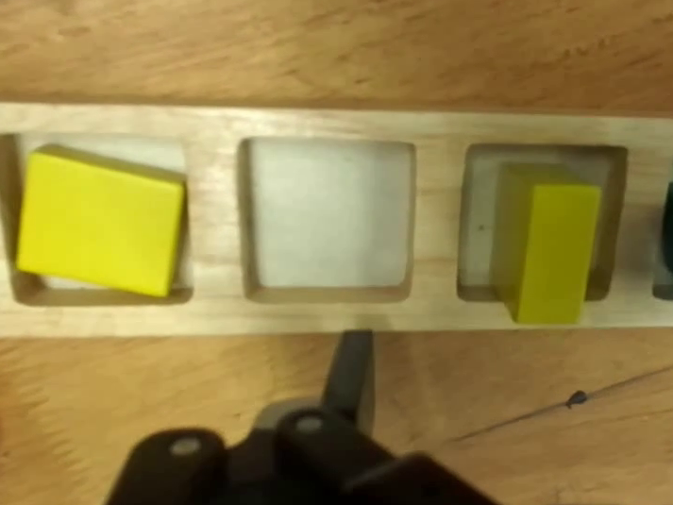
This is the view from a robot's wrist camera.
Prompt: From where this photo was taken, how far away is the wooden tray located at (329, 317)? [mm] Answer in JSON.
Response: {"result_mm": 170}

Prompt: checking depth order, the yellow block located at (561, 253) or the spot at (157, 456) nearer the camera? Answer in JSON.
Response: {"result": "spot at (157, 456)"}

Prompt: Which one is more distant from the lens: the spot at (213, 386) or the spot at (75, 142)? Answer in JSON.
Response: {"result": "spot at (213, 386)"}

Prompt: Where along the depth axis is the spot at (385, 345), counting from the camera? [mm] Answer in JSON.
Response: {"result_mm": 184}

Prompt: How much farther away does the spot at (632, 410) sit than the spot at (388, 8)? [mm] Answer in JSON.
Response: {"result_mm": 32}

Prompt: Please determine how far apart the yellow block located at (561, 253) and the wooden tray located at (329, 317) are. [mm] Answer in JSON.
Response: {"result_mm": 58}

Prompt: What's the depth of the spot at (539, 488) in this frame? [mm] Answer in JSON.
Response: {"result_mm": 198}

